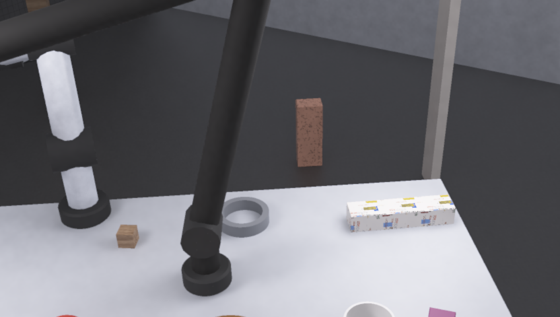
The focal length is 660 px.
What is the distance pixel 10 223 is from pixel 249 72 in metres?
0.661

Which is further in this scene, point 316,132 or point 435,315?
point 316,132

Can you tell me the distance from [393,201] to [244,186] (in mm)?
1666

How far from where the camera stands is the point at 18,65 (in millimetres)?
1372

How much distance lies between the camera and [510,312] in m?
2.203

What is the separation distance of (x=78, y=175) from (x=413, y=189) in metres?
0.662

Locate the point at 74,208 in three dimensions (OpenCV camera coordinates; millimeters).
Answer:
(-394, 96, 1272)

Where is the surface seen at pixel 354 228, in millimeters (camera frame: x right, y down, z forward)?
(140, 130, 1239)

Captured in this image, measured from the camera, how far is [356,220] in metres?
1.231

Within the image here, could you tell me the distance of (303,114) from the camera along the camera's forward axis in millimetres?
2870

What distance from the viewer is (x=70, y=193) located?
1.255 metres

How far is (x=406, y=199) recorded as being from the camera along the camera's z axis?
4.163ft

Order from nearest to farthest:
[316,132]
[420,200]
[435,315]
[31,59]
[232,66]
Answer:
[232,66]
[435,315]
[31,59]
[420,200]
[316,132]

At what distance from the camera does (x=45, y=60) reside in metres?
1.165

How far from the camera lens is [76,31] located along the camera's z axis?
85.7 cm

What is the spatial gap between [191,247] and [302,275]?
20.9cm

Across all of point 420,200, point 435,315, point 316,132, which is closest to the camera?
point 435,315

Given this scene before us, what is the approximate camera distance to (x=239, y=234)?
123.6cm

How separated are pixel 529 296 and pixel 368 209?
128.7 centimetres

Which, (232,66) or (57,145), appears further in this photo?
(57,145)

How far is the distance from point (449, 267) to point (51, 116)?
75.7 cm

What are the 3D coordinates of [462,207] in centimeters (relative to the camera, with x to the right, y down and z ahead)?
(74.8, 19.9, 271.6)

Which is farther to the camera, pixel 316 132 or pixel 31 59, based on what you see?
pixel 316 132
